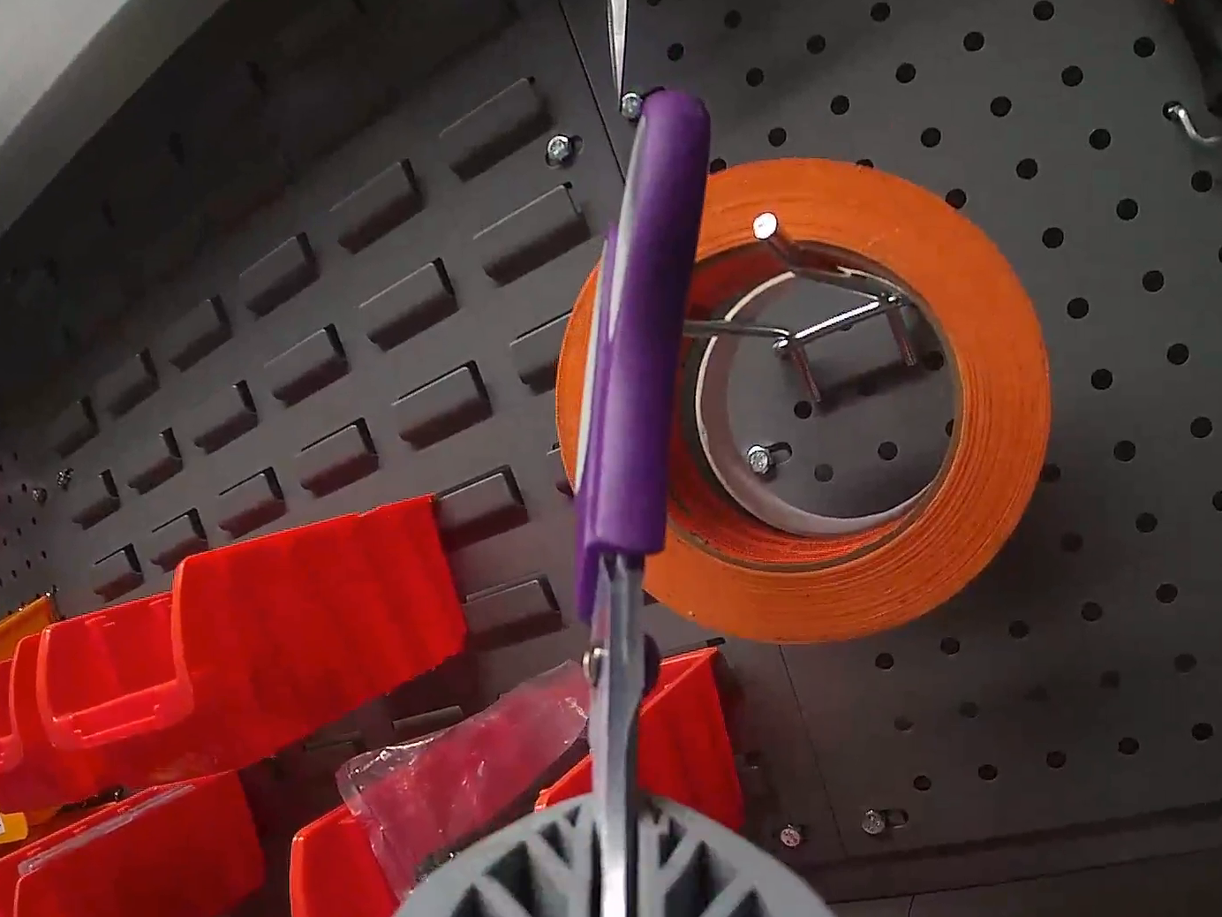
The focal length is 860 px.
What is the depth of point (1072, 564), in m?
0.291
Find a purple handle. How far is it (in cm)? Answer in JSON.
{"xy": [661, 211], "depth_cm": 12.4}
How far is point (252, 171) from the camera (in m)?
0.432
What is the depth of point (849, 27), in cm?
29.3
